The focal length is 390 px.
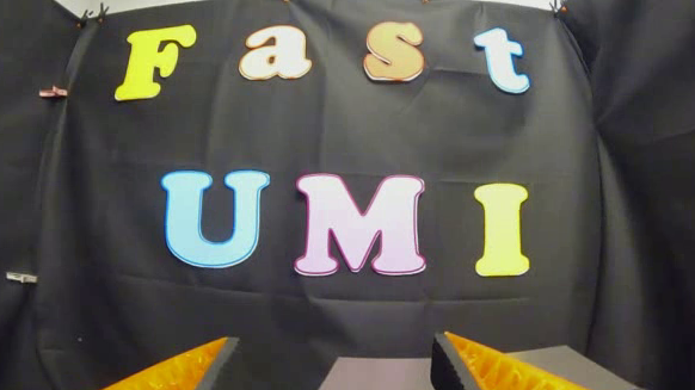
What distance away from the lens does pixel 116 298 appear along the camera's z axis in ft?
3.209

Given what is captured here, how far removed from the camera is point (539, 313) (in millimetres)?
974

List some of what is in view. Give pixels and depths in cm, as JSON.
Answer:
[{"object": "black cloth wall", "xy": [330, 307], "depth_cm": 100.3}]

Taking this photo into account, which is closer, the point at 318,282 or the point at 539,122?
the point at 318,282

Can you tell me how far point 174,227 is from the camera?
1.040m

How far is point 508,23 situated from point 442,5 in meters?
0.259

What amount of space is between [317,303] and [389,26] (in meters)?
1.049

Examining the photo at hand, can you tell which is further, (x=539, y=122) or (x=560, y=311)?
(x=539, y=122)

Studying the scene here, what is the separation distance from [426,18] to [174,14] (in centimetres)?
94.7

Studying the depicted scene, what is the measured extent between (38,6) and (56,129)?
1.824 feet

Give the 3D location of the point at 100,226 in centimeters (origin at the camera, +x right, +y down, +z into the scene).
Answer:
(-75.0, 11.7, 102.5)

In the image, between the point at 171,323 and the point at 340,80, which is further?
the point at 340,80

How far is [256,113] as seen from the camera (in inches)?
44.78

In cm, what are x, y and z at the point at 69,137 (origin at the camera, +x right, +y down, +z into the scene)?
(-94.5, -21.3, 107.9)

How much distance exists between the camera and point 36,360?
844 mm

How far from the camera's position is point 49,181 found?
40.24 inches

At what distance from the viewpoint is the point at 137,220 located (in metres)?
1.040

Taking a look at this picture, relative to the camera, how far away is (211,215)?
1054 millimetres
